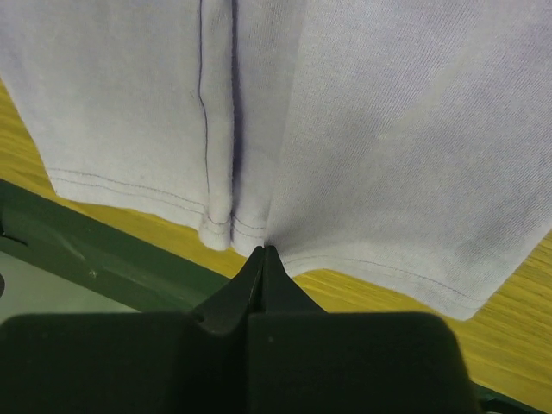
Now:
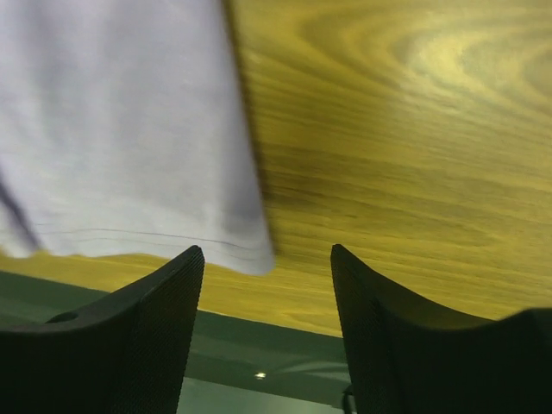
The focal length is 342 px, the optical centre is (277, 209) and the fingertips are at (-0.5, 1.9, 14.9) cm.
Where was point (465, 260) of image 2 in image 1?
out of view
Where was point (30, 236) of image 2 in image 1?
[231, 233]
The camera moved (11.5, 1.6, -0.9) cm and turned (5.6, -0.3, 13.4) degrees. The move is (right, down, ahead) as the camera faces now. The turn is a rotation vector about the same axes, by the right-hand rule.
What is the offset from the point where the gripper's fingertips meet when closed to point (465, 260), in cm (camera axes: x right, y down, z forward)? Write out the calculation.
Same point in image 1: out of view, so can't triangulate
Depth by eye ≈ 16.6 cm
Right of the camera = (x − centre x) × depth / focal length = (465 − 277) × 16.6 / 342 = 9.1 cm
Down from the camera = (y − centre y) × depth / focal length = (260 − 209) × 16.6 / 342 = 2.5 cm
From the fingertips = (right, down, depth) − fingertips = (9.1, 2.5, 16.6) − (-0.5, 1.9, 14.9) = (9.6, 0.6, 1.7) cm
Would the fingertips close on that exact spot? no
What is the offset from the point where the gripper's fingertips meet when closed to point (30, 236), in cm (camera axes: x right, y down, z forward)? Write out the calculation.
Same point in image 1: (231, 233)
Lens distortion: small
Corrected for the turn = (231, 233) rotated by (-5.6, 0.3, -13.4) degrees = (243, 277)
Shift in x = 243 − 30 = 213 px
Pixels from centre = 243 − 277 = -34 px
Depth = (focal length × move right − pixels from centre × move ahead) / shift = (342 × 11.5 − (-34) × (-0.9)) / 213 = (3933 − 30.6) / 213 = 3902.4 / 213 = 18.3 cm
Right of the camera ≈ -13.4 cm
Down from the camera ≈ 1.5 cm
From the fingertips = (right, down, depth) − fingertips = (-13.4, 1.5, 18.3) − (-0.5, 1.9, 14.9) = (-12.9, -0.4, 3.4) cm
Would the fingertips close on that exact spot? no
